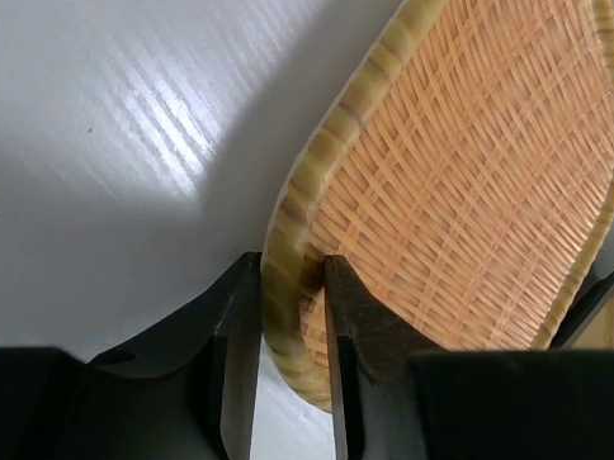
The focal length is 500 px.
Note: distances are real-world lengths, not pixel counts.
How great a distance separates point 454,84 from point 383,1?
37 millimetres

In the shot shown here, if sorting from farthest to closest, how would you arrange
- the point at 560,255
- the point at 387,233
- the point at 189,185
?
1. the point at 560,255
2. the point at 387,233
3. the point at 189,185

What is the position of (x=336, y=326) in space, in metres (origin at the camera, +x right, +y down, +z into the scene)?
(0.006, 0.018, 0.093)

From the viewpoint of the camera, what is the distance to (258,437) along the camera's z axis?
0.587 ft

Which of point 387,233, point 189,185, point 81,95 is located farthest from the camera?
point 387,233

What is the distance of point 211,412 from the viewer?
0.08 metres

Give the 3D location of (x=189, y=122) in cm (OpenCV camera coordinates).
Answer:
(-3.1, -2.8, 12.9)

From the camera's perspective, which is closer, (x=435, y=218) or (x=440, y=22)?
(x=440, y=22)

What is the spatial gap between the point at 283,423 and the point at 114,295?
8.7 cm

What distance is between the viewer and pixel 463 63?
6.62 inches

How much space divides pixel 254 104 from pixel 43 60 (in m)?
0.05

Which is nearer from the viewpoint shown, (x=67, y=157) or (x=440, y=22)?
(x=67, y=157)

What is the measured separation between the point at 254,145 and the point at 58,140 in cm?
5.2

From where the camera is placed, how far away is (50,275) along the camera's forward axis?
11.9 centimetres

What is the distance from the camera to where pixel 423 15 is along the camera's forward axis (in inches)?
5.58

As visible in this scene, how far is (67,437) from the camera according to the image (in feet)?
0.14

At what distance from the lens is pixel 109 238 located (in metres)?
0.13

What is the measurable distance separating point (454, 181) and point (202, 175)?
97mm

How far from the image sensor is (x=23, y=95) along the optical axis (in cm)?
10.5

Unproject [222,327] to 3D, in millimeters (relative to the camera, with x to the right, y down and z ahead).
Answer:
(-15, 18, 91)

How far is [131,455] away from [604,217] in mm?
296

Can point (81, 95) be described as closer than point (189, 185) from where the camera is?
Yes

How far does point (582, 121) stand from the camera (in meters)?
0.23
